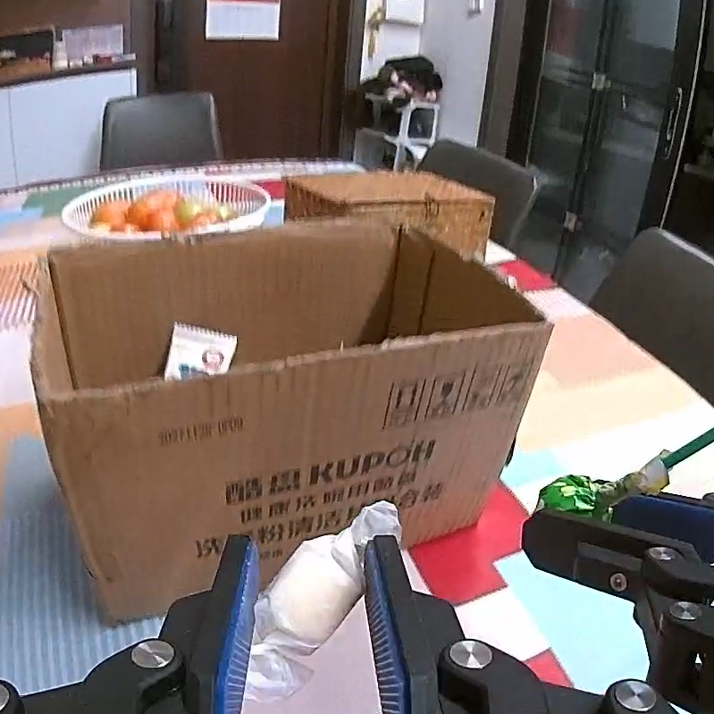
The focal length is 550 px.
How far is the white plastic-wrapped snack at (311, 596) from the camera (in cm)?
12.2
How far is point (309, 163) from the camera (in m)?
1.173
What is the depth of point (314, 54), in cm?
216.0
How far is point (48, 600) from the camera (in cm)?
27.4
